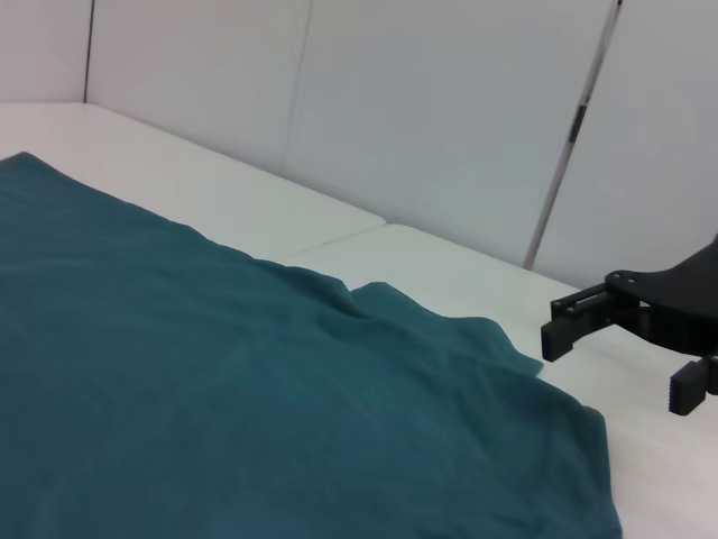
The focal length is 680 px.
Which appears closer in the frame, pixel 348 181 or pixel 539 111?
pixel 539 111

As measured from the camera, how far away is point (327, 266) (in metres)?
0.694

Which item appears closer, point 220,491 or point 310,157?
point 220,491

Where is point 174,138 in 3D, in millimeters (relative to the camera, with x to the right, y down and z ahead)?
(-269, -207, 1045)

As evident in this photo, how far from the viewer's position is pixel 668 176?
76.3 cm

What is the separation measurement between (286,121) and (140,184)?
258mm

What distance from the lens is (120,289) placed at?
0.537 metres

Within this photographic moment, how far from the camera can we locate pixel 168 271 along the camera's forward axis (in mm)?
589

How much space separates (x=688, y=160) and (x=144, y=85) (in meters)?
0.781

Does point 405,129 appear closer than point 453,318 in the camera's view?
No

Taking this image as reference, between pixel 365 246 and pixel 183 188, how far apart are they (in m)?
0.234

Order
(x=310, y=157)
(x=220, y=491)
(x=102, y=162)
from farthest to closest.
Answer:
1. (x=310, y=157)
2. (x=102, y=162)
3. (x=220, y=491)

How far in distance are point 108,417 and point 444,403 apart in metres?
0.224

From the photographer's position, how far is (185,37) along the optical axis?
1019 mm

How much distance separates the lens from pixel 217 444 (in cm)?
38.7

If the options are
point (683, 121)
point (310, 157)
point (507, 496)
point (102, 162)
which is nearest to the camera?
point (507, 496)

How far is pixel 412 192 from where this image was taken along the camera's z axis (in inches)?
35.77

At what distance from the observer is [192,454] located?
1.228 ft

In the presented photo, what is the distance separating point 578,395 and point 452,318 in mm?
128

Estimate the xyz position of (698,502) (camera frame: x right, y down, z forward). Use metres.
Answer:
(0.224, 0.148, 0.446)

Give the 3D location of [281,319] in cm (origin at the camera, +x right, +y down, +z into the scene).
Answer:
(-5.7, 3.6, 54.8)

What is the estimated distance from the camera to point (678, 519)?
1.393 ft

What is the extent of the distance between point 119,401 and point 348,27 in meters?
0.646
